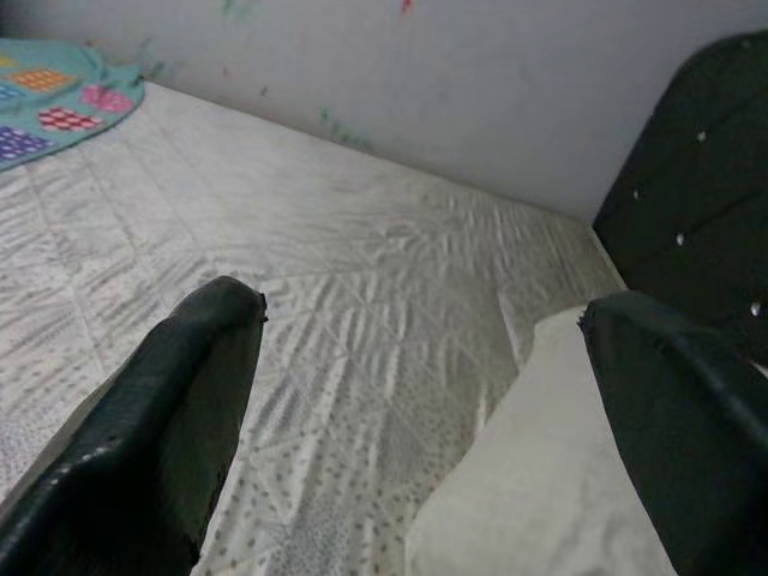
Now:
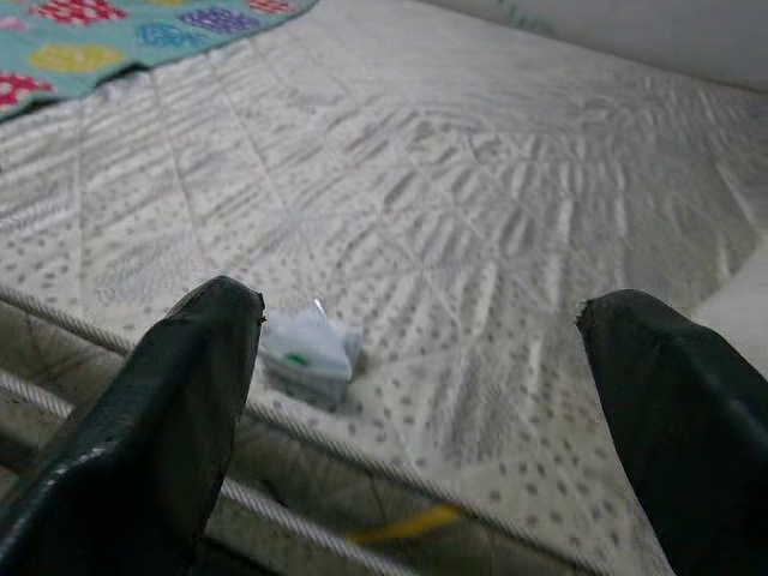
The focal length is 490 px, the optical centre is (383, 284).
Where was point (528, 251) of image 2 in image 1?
[282, 437]
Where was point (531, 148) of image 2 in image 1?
[318, 294]
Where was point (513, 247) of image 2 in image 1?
[266, 435]
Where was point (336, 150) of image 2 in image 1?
[91, 323]
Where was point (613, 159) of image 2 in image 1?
[401, 298]
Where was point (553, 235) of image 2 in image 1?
[315, 410]
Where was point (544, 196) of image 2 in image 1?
[317, 357]
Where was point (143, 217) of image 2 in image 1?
out of view
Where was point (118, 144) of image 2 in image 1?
out of view
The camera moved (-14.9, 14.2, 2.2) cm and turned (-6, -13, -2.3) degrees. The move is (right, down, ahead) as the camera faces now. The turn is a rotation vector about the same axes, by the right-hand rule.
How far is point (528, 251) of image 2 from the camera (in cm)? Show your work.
Match in image 1: (282, 437)
Lens distortion: small
Corrected for the turn = (282, 437) rotated by (6, 13, 2.3) degrees = (391, 378)
Shift in x = 391 - 528 = -137 px
Pixels from centre = 391 - 383 = 8 px
Depth = (focal length × move right - pixels from centre × move ahead) / shift = (490 × (-14.9) - 8 × 2.2) / (-137) = (-7301 - 17.6) / (-137) = -7318.6 / (-137) = 53.4 cm
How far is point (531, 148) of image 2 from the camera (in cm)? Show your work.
Match in image 1: (318, 294)
Lens distortion: small
Corrected for the turn = (318, 294) rotated by (6, 13, 2.3) degrees = (430, 242)
Shift in x = 430 - 531 = -101 px
Pixels from centre = 430 - 383 = 47 px
Depth = (focal length × move right - pixels from centre × move ahead) / shift = (490 × (-14.9) - 47 × 2.2) / (-101) = (-7301 - 103.4) / (-101) = -7404.4 / (-101) = 73.3 cm
